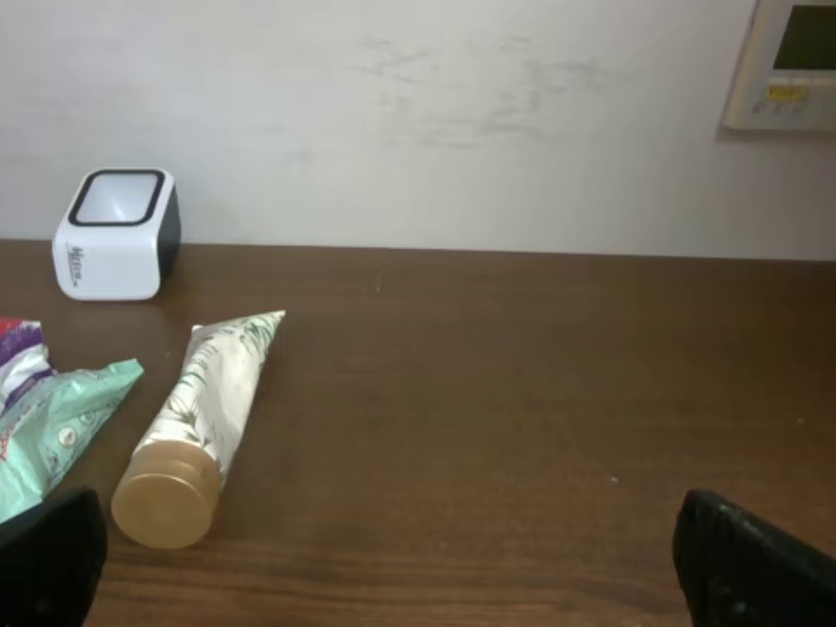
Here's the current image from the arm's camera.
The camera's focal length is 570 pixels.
**Question:** Would denying that the mint-green packet at pixel (7,472) is to the right of the tube be a mistake?
A. no
B. yes
**Answer:** A

**Question:** Judging by the camera image, is 'the gripper is not to the left of the tube' false or true?
A. true
B. false
**Answer:** A

**Question:** If you push the mint-green packet at pixel (7,472) sideways from its right side, as seen from the camera, does it move toward the gripper or away from the gripper?
A. away from the gripper
B. toward the gripper
**Answer:** A

